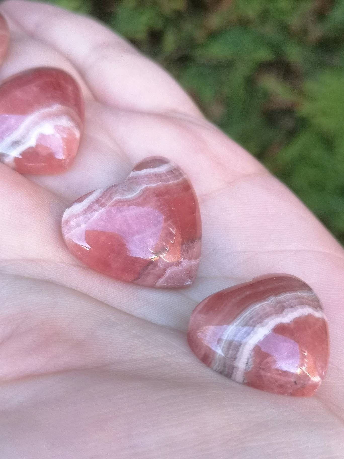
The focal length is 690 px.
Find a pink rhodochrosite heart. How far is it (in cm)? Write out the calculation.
Pixel: (263, 335)
Edges: (191, 317), (328, 350)
Size in pixels = √((328 - 191)² + (350 - 317)²) = 141 px
Physical size ≈ 2.2 cm
Depth = focal length · physical size / size in pixels = 690 · 2.2 / 141 = 10.8 cm
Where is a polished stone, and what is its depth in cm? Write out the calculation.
Pixel: (139, 227)
Edges: (63, 234), (199, 223)
Size in pixels = √((199 - 63)² + (234 - 223)²) = 136 px
Physical size ≈ 2.3 cm
Depth = focal length · physical size / size in pixels = 690 · 2.3 / 136 = 11.7 cm
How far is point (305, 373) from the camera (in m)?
0.105
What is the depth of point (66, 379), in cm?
9.8
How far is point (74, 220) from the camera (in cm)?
11.5
